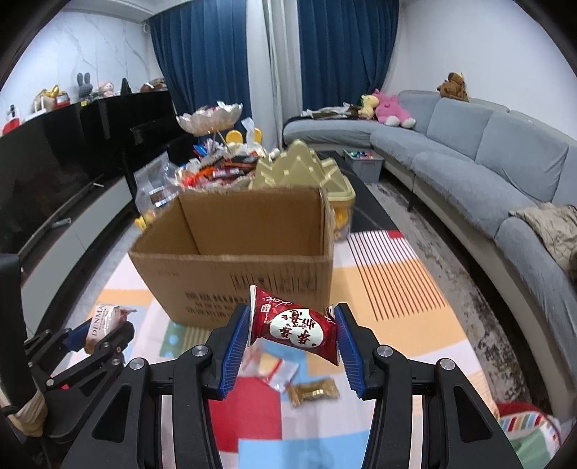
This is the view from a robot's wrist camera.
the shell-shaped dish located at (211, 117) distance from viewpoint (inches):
18.7
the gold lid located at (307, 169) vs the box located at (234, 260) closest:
box
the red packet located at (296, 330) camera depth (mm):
101
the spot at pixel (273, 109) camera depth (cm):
213.4
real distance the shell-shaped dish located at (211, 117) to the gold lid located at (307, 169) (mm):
321
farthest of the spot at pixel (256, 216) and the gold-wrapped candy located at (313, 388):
spot at pixel (256, 216)
